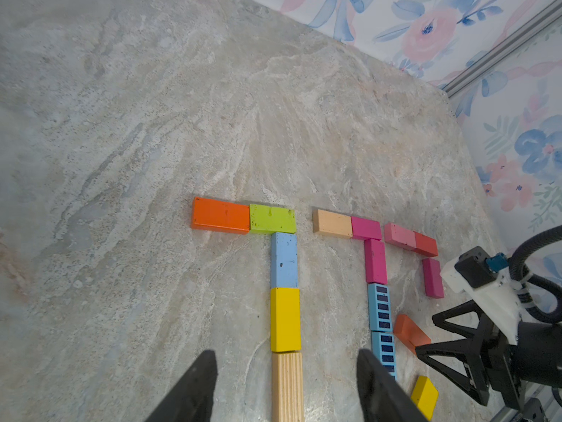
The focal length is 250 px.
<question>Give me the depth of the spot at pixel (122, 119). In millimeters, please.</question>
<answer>271</answer>
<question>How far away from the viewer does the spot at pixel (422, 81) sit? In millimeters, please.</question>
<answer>685</answer>
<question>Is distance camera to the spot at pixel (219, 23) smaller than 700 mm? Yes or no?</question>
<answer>Yes.</answer>
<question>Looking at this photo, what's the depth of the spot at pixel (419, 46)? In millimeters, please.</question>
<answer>630</answer>
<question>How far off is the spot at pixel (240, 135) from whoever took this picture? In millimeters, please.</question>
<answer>336</answer>
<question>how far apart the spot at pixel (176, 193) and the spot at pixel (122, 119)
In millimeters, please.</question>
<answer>92</answer>
